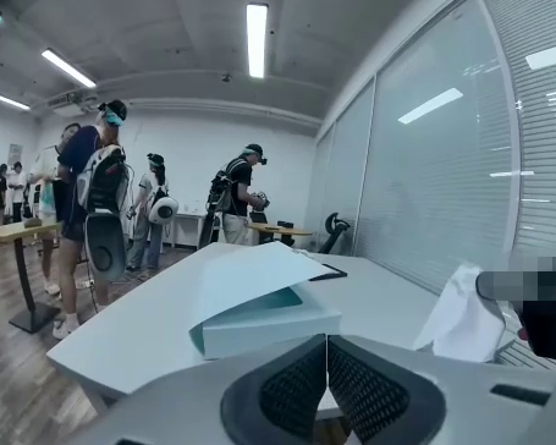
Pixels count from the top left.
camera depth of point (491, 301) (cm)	8.1
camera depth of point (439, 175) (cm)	62.7
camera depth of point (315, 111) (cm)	349.1
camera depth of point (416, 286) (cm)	61.0
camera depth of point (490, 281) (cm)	8.3
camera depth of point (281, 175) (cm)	365.0
